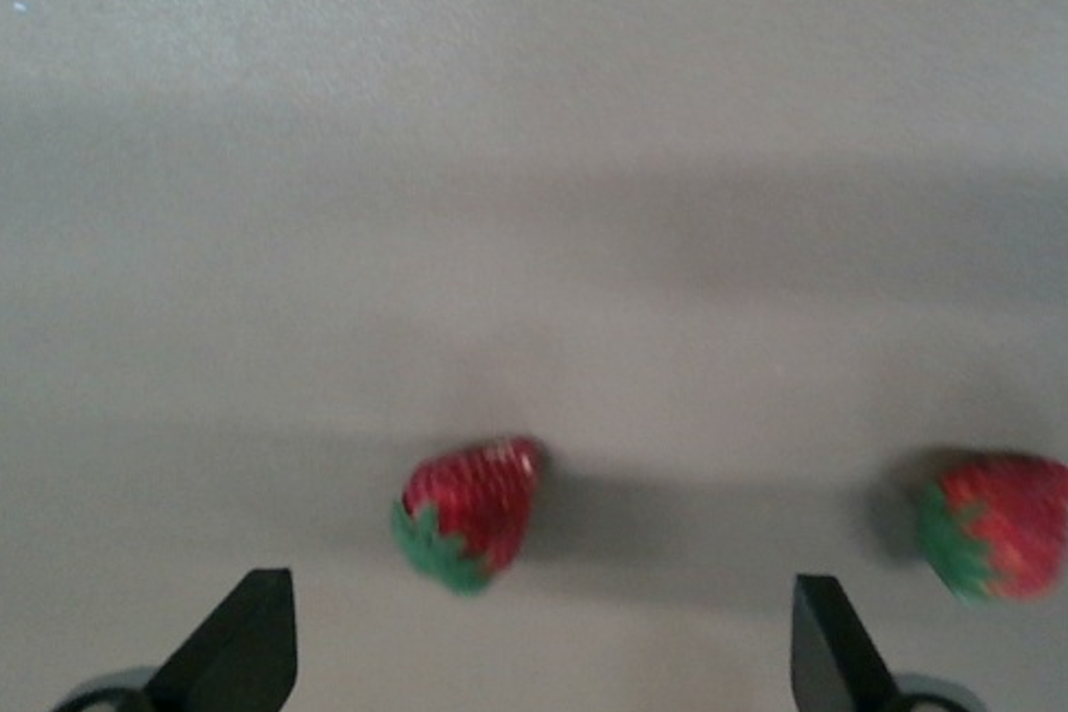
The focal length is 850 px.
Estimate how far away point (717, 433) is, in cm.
20.2
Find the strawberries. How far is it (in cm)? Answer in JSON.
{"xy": [472, 509], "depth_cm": 18.4}
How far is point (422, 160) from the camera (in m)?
0.191
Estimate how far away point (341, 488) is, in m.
0.210
